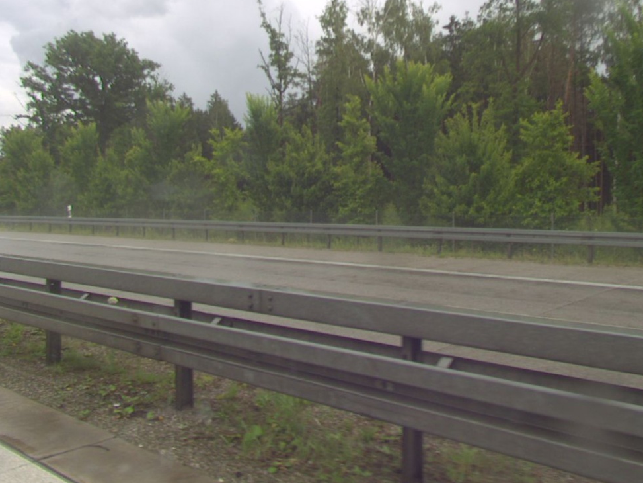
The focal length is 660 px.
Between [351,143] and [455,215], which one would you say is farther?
[351,143]

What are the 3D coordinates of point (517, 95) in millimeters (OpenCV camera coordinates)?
(12522, -9050, 41493)

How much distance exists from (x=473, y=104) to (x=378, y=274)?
8780mm

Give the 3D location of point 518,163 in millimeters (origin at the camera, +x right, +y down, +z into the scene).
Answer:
(6084, -2346, 20200)

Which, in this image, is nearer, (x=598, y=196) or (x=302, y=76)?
(x=598, y=196)

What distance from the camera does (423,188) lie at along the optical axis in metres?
21.0

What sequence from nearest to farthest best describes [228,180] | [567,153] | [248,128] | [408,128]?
[567,153], [408,128], [248,128], [228,180]

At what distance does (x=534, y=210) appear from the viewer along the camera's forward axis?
63.2ft

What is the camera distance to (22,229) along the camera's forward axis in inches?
1436

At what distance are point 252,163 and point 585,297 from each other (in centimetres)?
1825

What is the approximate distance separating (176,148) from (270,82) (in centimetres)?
2437

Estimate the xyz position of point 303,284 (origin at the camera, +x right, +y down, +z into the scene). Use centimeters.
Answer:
(-33, 78, 1246)

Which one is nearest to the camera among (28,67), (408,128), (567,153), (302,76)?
(567,153)

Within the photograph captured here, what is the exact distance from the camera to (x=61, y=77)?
73.3 metres

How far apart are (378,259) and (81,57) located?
62590mm

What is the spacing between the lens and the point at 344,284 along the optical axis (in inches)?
498

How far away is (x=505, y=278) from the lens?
13.0m

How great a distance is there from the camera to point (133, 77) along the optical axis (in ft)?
242

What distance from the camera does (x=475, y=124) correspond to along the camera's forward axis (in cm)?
2044

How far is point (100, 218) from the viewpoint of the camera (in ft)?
112

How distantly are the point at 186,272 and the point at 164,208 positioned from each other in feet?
59.7

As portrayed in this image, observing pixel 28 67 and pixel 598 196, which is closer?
pixel 598 196

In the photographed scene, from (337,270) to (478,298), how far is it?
14.5ft
